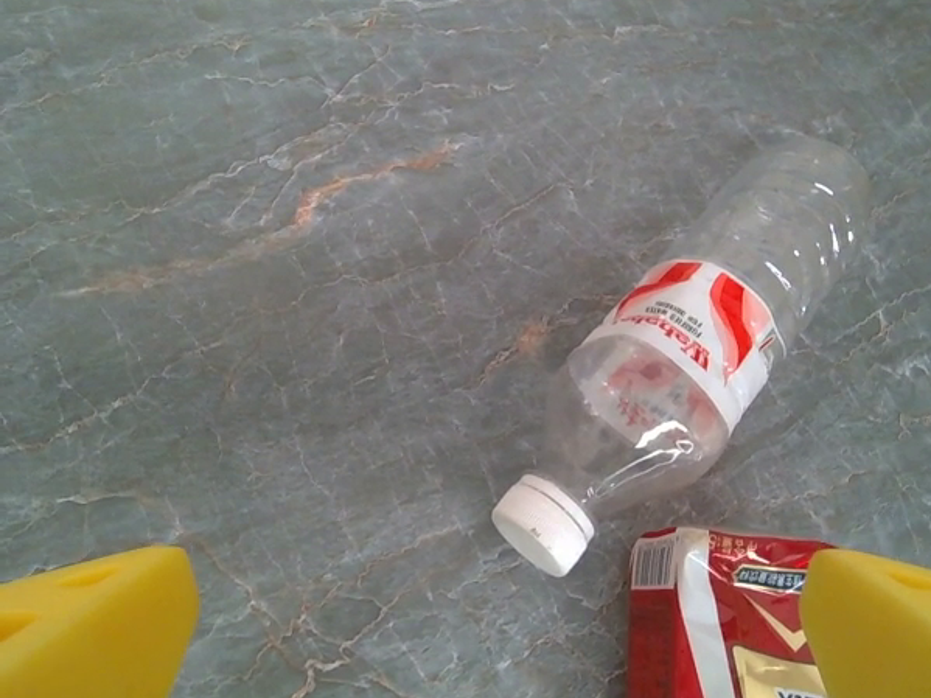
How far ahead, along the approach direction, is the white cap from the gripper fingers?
Approximately 8.3 cm.
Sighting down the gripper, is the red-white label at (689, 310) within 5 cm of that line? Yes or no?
No.
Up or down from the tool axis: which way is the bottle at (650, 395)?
Down.
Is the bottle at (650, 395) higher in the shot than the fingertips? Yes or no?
Yes.
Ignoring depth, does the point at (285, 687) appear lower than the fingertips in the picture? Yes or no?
Yes.
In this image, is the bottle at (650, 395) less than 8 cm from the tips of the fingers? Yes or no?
No.
